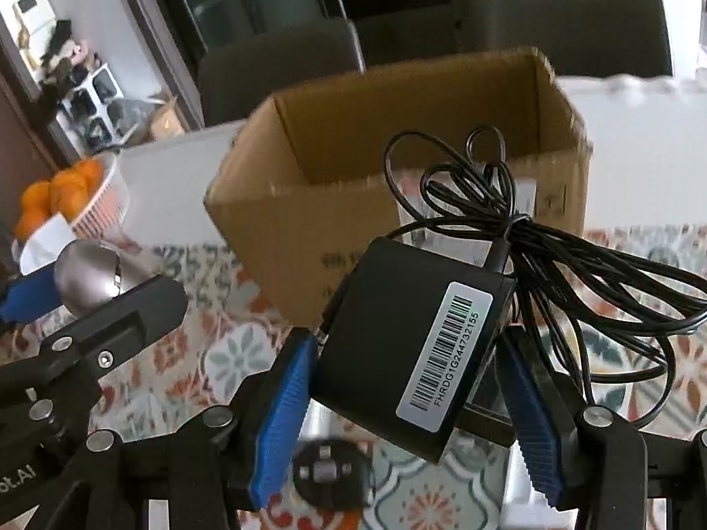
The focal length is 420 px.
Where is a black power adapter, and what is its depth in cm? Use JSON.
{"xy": [413, 326], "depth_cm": 10.5}
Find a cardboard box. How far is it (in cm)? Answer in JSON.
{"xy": [296, 198], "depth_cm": 22.8}
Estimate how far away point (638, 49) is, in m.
0.622
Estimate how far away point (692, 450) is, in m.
0.063
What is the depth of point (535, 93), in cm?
31.8
